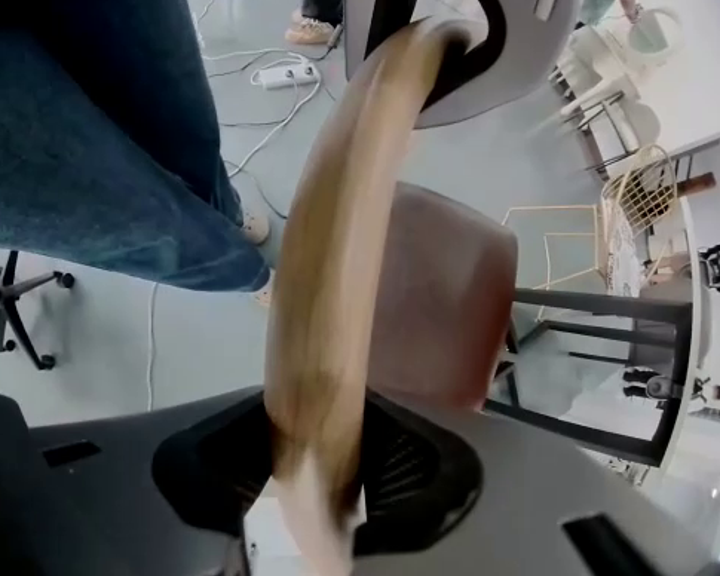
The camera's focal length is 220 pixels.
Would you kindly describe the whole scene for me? A long, curved, yellow-brown object, blurred and close to the camera, stretches up the middle of the view between dark gripper parts. Behind it are a person's legs in blue jeans, a brownish-red seat or panel, and a white power strip with trailing cables. On the right there are a yellow wire-frame item, dark frames and some pale furniture.
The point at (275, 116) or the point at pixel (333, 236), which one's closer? The closer one is the point at pixel (333, 236).
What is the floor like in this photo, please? It is a smooth, pale grey-blue indoor floor.
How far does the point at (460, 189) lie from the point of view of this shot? Around 0.907 m.
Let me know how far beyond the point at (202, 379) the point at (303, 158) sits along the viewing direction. Roughly 0.109 m farther from the camera.
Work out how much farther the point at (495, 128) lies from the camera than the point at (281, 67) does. Something like 0.366 m.
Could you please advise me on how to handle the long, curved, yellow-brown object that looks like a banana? Please hold it gently around the middle with light, even pressure, so that it is not squashed if it is soft.
